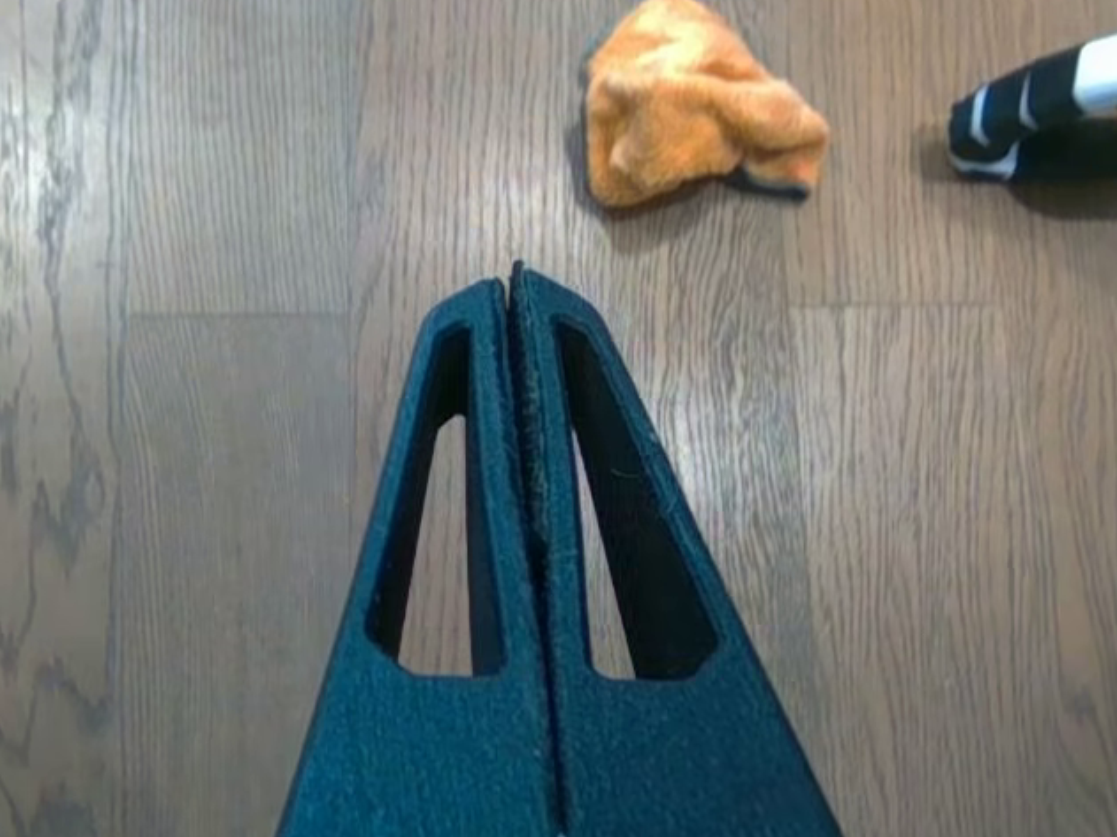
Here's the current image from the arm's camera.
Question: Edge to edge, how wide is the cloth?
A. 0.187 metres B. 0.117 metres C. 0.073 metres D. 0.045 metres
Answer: B

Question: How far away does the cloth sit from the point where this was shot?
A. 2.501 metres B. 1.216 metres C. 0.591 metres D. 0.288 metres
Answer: C

